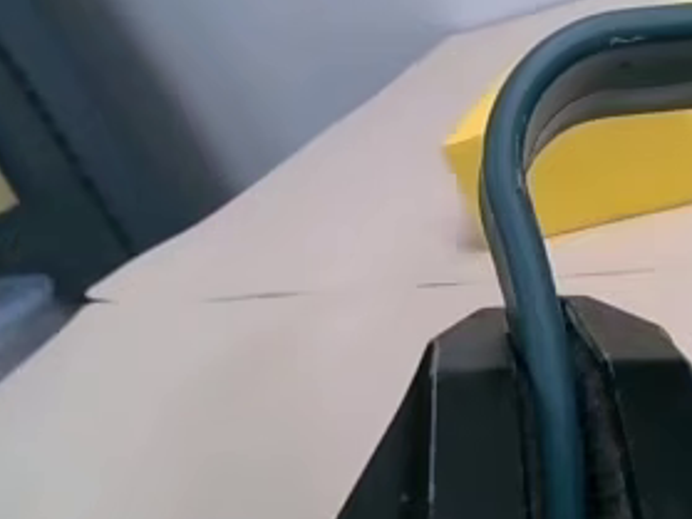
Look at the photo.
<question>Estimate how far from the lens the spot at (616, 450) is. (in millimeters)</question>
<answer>68mm</answer>
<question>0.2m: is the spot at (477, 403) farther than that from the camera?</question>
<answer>No</answer>
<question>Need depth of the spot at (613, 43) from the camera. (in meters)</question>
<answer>0.082m</answer>
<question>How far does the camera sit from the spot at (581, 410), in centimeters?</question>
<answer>7.2cm</answer>
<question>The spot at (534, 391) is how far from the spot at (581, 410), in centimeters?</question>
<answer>0.4cm</answer>
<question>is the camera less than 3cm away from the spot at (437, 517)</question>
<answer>No</answer>
